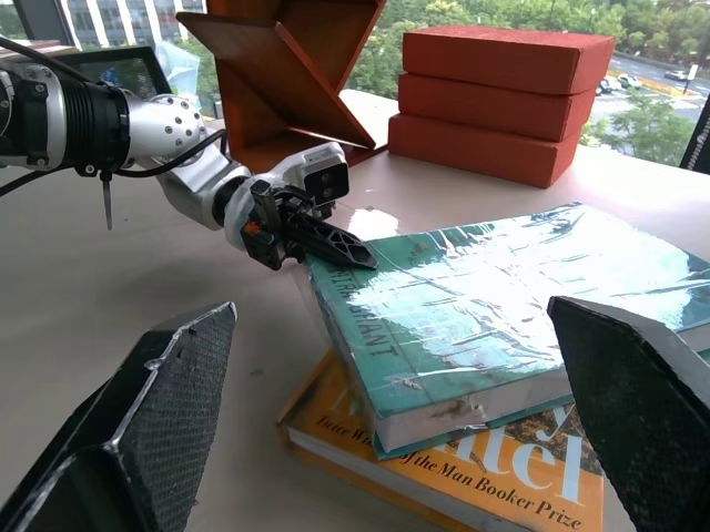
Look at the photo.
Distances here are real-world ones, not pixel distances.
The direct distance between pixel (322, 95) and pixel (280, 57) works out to 0.08 m.
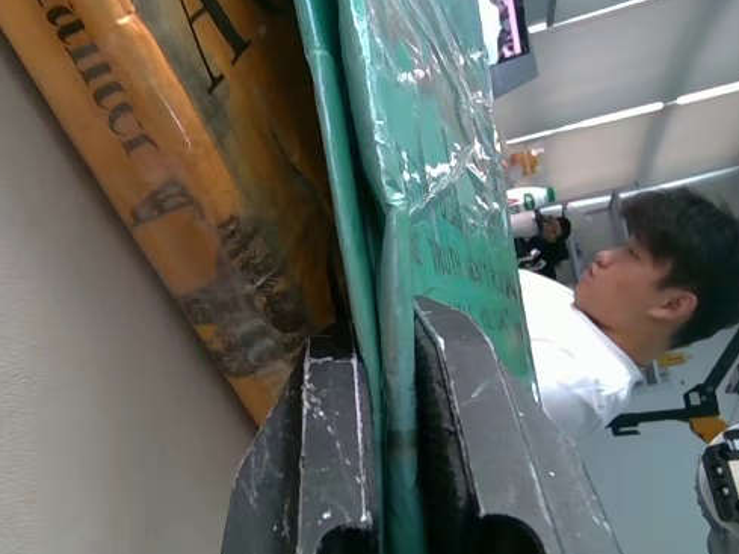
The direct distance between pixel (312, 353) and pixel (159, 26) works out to 0.07 m.
